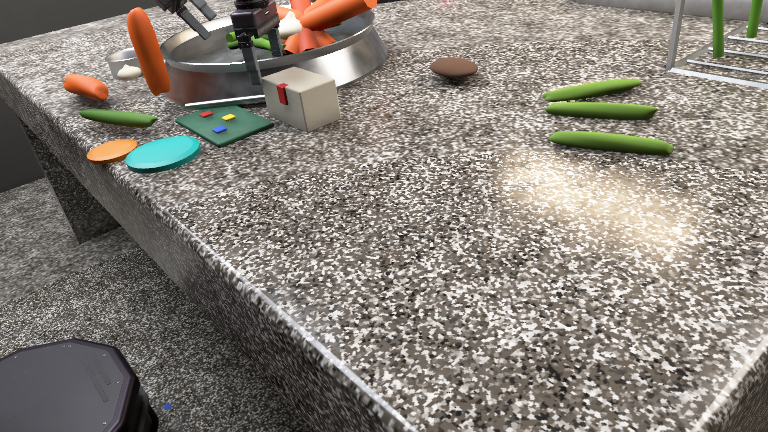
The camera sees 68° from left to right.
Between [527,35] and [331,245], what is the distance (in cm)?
94.1

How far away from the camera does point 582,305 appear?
595mm

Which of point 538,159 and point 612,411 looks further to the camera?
point 538,159

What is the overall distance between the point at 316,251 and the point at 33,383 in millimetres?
1023

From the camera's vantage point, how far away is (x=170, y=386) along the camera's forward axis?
164.4cm

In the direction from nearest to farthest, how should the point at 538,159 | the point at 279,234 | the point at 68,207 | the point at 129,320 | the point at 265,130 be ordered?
the point at 279,234
the point at 538,159
the point at 265,130
the point at 129,320
the point at 68,207

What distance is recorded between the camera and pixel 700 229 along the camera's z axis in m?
0.682

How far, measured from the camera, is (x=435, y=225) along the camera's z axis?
0.751 meters

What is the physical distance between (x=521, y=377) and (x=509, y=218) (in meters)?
0.267

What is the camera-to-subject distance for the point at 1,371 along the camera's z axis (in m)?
1.394

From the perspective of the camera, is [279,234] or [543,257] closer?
[543,257]

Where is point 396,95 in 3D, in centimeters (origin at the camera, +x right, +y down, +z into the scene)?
(2.6, -24.6, 117.0)

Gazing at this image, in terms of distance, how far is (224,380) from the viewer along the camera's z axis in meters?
1.641

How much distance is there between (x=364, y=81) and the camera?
4.149 feet

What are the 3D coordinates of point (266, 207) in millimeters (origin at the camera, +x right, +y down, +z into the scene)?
(-172, -12, 840)

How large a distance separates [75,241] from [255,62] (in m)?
1.727

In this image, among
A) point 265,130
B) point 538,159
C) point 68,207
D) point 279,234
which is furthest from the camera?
point 68,207

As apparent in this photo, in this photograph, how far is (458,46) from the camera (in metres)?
1.408

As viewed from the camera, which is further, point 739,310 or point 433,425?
point 739,310

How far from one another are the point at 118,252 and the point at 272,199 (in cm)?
168.6

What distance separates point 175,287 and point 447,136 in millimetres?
1418

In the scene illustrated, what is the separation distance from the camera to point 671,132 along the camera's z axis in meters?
0.900

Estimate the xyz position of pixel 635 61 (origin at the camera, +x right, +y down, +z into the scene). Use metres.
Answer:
(0.520, -0.320, 1.185)
